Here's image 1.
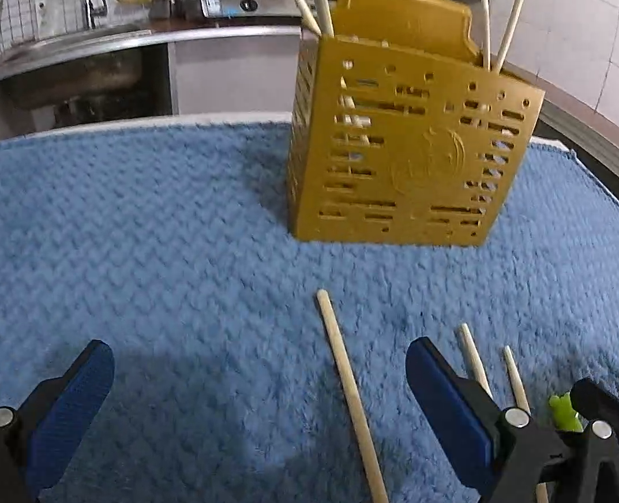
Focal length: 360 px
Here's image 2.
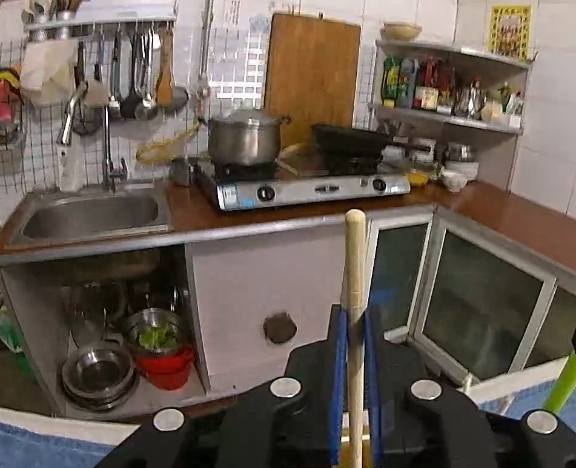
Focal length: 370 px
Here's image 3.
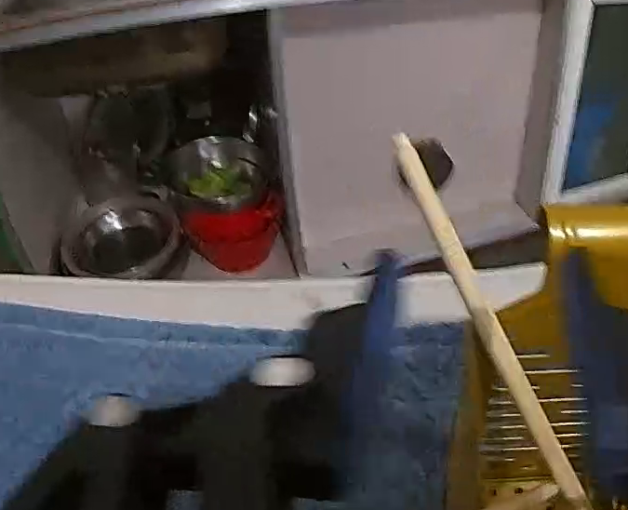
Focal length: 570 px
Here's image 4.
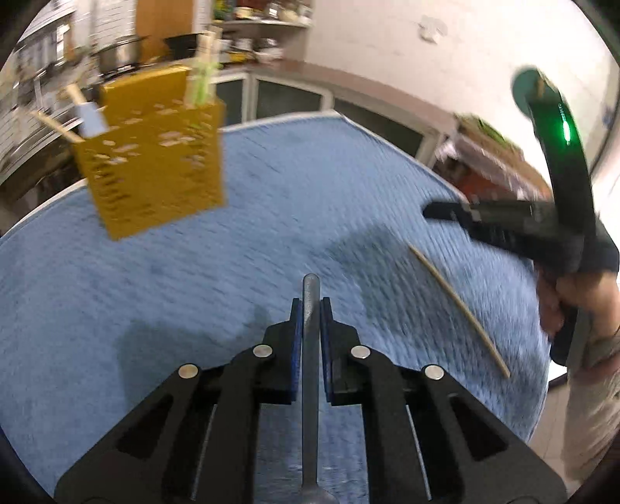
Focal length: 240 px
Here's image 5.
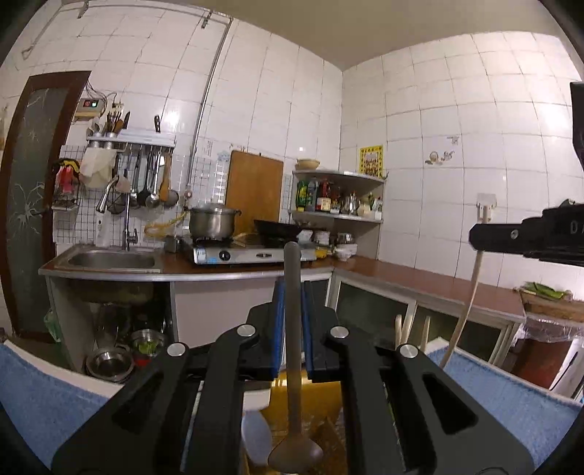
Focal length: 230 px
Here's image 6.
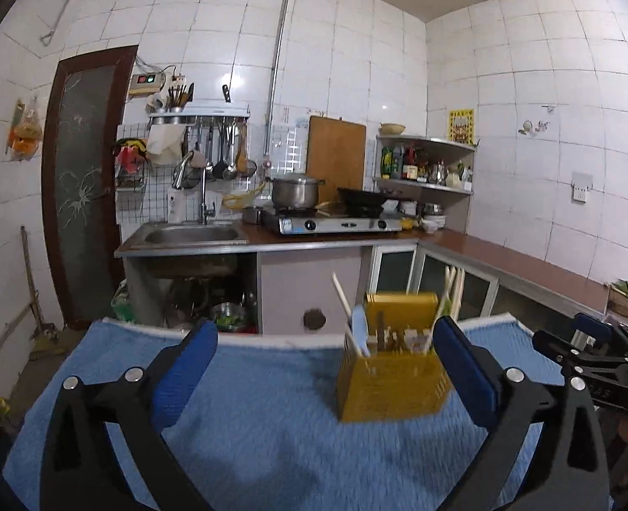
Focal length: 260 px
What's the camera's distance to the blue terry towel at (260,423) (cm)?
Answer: Approx. 29.4 cm
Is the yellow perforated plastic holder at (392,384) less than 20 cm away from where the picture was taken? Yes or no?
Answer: No
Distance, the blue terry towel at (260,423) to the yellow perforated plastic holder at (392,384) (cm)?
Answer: Approx. 17.9 cm
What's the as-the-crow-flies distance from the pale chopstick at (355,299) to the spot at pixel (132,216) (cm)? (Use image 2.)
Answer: Approx. 108.7 cm
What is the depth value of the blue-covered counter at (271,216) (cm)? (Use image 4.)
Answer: Approx. 27.6 cm
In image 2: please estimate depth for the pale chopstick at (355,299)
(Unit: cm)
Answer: Approx. 11.5 cm
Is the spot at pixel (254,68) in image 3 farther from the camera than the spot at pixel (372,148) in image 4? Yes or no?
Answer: Yes
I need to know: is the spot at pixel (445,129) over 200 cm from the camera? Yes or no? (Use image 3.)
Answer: No
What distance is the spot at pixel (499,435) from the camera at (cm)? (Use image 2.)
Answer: Approx. 6.2 cm
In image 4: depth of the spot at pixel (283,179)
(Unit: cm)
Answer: Approx. 32.9 cm
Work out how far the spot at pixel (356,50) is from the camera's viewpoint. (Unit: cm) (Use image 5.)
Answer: Approx. 160.4 cm
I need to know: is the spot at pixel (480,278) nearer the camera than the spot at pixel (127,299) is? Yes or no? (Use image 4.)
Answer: No
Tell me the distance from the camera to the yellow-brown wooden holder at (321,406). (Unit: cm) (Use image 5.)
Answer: Approx. 14.3 cm
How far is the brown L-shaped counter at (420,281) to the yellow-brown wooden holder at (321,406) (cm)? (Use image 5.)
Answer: Approx. 114.1 cm
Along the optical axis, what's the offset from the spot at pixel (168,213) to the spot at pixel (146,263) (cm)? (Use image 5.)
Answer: Approx. -37.9 cm
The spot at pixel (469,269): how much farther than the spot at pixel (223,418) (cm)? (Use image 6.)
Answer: Approx. 81.8 cm
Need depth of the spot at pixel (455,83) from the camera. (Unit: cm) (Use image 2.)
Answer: Approx. 158.7 cm
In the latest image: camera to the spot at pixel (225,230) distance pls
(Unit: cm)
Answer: Approx. 128.1 cm
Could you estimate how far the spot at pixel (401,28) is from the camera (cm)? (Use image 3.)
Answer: Approx. 96.6 cm
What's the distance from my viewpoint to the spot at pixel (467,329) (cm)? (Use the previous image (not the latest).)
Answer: Approx. 67.9 cm
